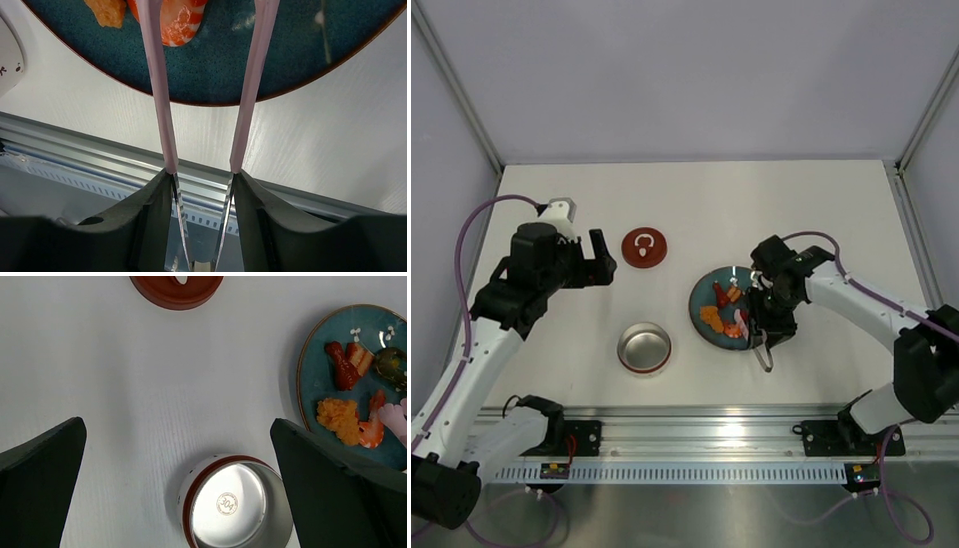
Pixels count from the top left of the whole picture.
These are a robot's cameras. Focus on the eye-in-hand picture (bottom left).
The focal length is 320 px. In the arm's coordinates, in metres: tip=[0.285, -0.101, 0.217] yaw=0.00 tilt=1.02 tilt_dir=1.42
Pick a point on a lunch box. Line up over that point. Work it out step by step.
Lunch box: pixel (236, 515)
Spot straight below the gripper: (136, 427)
Error right in the image ≈ 0.116 m
Error up in the image ≈ -0.097 m
Image right, in the arm's axes = (cos(yaw), sin(yaw)) = (cos(0.00), sin(0.00)) = (1.000, 0.000)
Image up, in the arm's axes = (-sin(yaw), cos(yaw)) = (0.000, 1.000)
Move = error right * image right + error up * image up = 0.116 * (1.000, 0.000) + (-0.097) * (0.000, 1.000) = (0.116, -0.097) m
Goal = tip + move = (0.285, -0.101) + (0.116, -0.097) = (0.401, -0.198) m
Length of the move = sqrt(0.116^2 + (-0.097)^2) = 0.151 m
Lined up before the move (within 0.02 m)? 0.151 >= 0.02, so no
